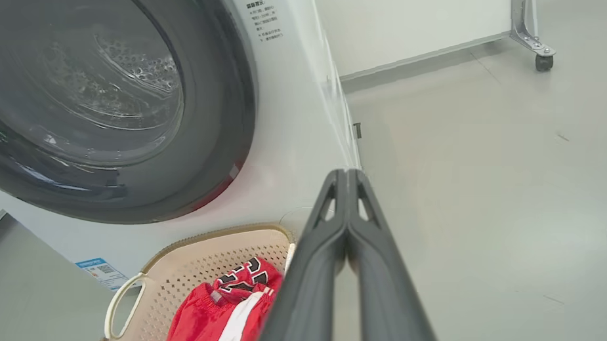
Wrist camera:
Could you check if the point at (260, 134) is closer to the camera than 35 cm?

Nope.

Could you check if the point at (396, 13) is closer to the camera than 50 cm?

Nope.

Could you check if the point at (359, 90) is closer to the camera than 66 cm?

Nope.

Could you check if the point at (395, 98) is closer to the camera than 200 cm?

Yep.

